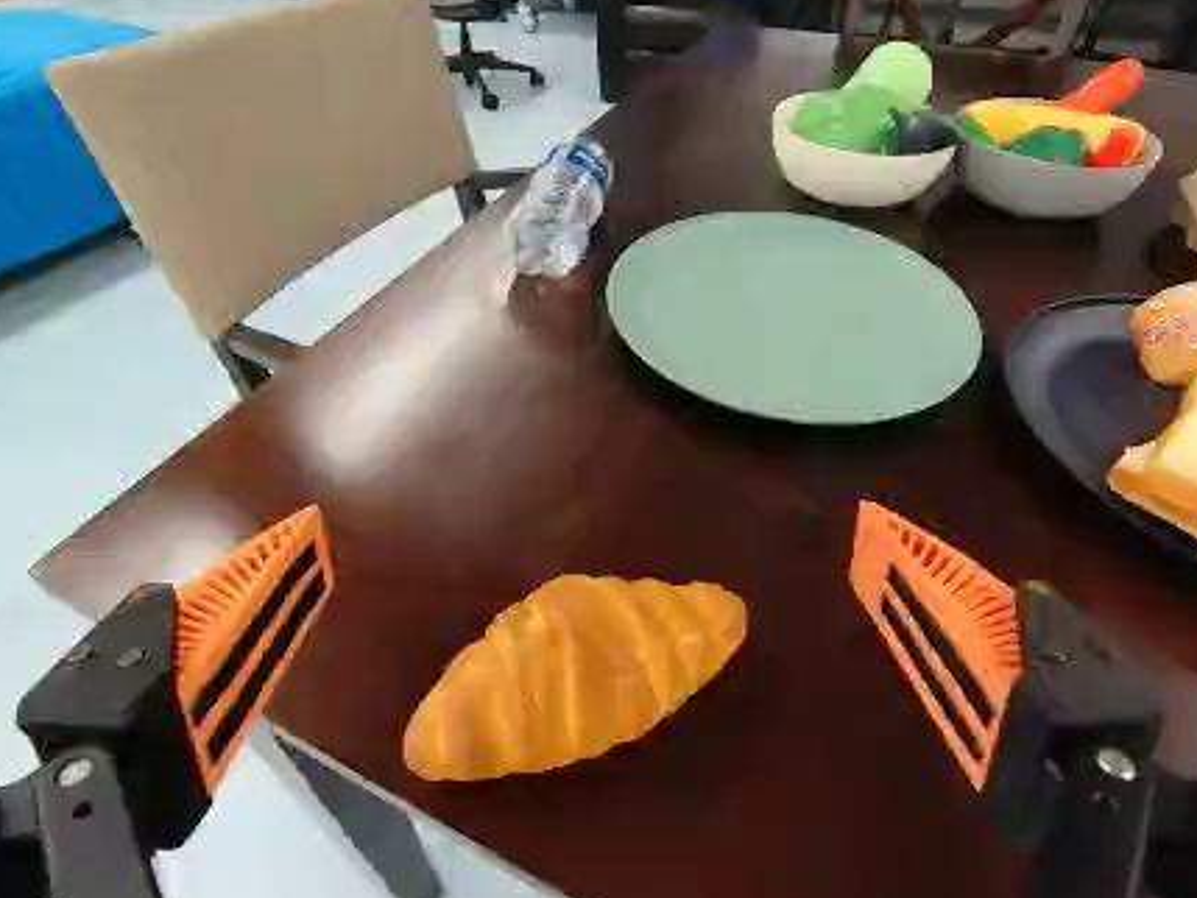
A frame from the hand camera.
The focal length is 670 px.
0.2 metres of clearance, enough for the croissant? Write 1 for yes and 0 for no. Answer: 1
The croissant: how long? I need it in meters. Tell me briefly. Answer: Maybe 0.131 metres.
Of the two, the white bowl seen at x=857, y=177 and the black plate seen at x=1081, y=394, which one is farther back? Answer in a sentence. Answer: The white bowl sits farther back.
